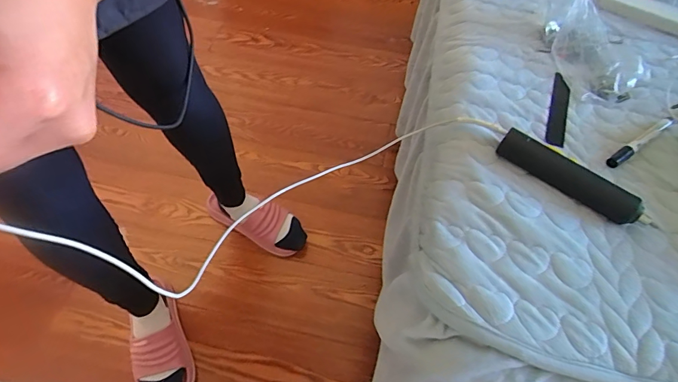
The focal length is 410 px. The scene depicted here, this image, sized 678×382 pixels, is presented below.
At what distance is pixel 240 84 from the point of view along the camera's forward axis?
1144 mm

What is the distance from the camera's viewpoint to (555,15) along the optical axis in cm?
63.6

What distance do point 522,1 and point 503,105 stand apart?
0.892 feet

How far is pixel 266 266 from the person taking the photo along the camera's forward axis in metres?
0.89

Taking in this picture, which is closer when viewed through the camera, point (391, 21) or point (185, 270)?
point (185, 270)

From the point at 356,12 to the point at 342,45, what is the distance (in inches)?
6.46

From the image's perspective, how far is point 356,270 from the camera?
0.89 m

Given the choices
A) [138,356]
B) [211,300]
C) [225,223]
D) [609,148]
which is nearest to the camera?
[609,148]

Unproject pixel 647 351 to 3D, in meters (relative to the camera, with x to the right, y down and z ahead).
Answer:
(0.283, 0.147, 0.372)

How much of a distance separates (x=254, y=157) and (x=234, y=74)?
298mm

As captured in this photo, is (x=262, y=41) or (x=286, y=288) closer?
(x=286, y=288)

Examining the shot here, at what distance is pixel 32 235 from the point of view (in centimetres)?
23.8

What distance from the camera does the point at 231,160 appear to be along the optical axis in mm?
779

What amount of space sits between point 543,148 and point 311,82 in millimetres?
822

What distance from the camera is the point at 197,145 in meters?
0.73

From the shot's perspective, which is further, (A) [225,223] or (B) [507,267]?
(A) [225,223]

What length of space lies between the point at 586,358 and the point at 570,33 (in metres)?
0.47

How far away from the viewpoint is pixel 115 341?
2.625 feet

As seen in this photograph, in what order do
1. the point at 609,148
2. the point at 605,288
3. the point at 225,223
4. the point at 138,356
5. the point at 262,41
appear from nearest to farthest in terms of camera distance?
the point at 605,288 → the point at 609,148 → the point at 138,356 → the point at 225,223 → the point at 262,41

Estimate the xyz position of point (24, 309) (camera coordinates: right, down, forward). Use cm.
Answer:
(-63.7, 23.9, 82.2)

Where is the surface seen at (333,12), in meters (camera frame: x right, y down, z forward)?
(-0.021, -0.654, 1.489)

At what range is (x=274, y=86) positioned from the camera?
115.0 centimetres

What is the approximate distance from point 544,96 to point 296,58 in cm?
85.6
